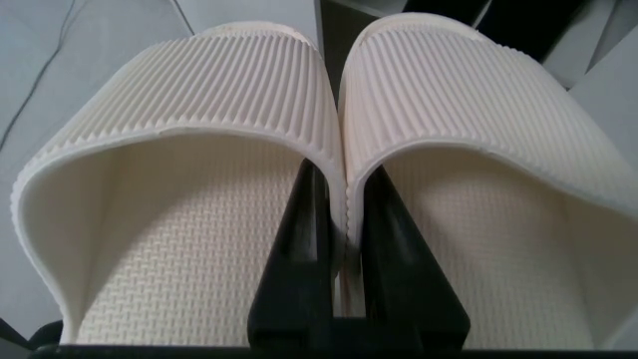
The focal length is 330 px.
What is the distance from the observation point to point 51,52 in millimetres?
1026

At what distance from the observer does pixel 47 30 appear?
3.512 feet

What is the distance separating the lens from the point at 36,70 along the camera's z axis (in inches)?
39.41

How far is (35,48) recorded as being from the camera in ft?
3.425

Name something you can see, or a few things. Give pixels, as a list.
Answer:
- pale slippers (329, 140)

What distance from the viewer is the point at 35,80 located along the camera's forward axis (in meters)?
0.983

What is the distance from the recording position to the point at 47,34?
106.2 centimetres

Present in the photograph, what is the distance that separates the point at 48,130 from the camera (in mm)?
898

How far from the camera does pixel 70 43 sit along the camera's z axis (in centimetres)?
102.9
